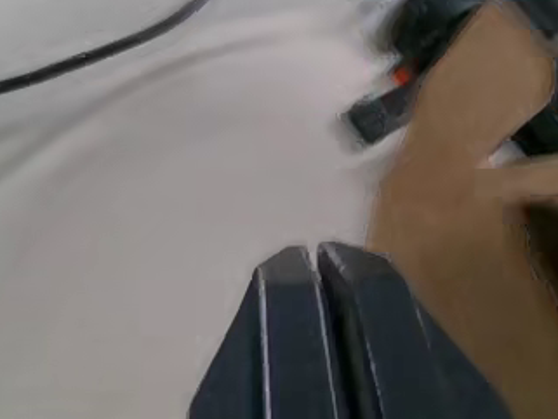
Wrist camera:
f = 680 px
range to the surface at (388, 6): 20.6 cm
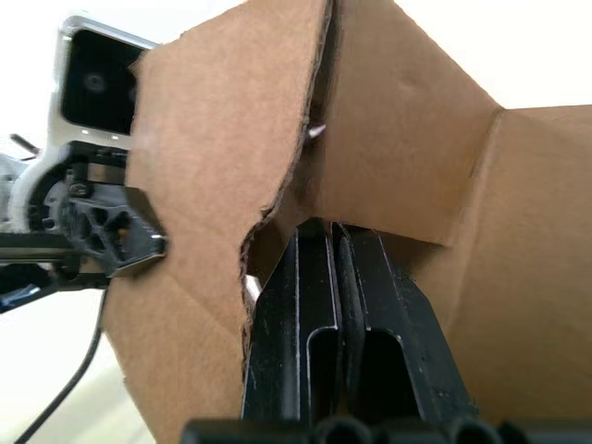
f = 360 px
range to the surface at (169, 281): 8.9 cm
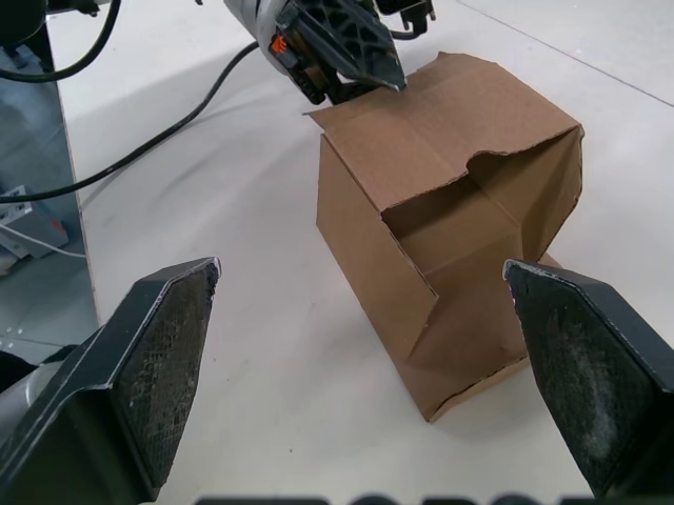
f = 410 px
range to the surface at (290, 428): 18.8 cm
